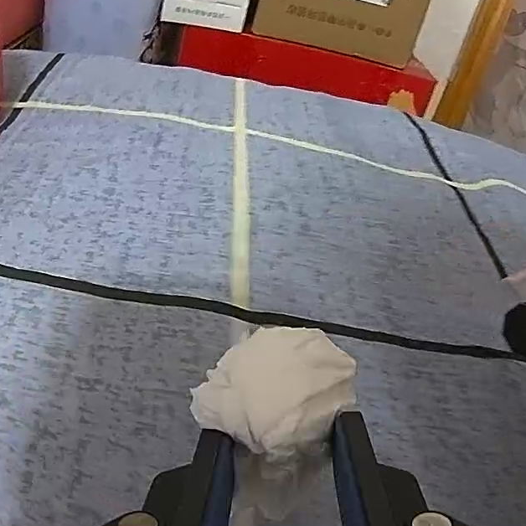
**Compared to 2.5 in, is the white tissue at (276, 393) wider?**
nope

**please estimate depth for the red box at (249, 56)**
Approximately 68.3 cm.

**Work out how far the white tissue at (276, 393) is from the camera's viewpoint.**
Approximately 11.2 cm.

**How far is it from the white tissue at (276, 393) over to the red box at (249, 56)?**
67.7 cm or so.

